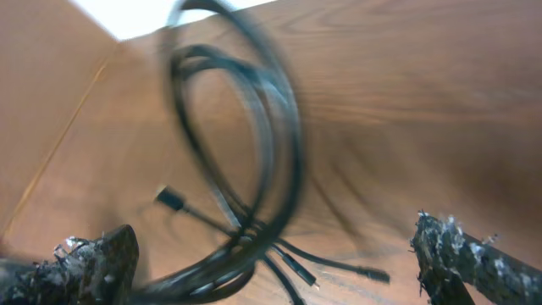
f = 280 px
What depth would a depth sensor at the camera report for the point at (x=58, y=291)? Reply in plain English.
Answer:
The estimated depth of the point at (x=58, y=291) from the camera is 6.1 centimetres.
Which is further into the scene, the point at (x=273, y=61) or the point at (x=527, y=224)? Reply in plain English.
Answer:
Ranking the point at (x=273, y=61) and the point at (x=527, y=224) by depth, the farther comes out as the point at (x=273, y=61).
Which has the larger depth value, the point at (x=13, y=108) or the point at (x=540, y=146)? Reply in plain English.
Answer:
Of the point at (x=13, y=108) and the point at (x=540, y=146), the one farther from the camera is the point at (x=13, y=108).
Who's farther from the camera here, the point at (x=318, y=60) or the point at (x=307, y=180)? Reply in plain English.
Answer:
As for the point at (x=318, y=60) and the point at (x=307, y=180), the farther away is the point at (x=318, y=60).
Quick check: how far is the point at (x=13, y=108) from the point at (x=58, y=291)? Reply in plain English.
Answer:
Straight-line distance, the point at (x=13, y=108) to the point at (x=58, y=291): 101.9 centimetres.
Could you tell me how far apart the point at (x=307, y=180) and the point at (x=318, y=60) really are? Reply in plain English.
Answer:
The straight-line distance between the point at (x=307, y=180) and the point at (x=318, y=60) is 24.8 centimetres.
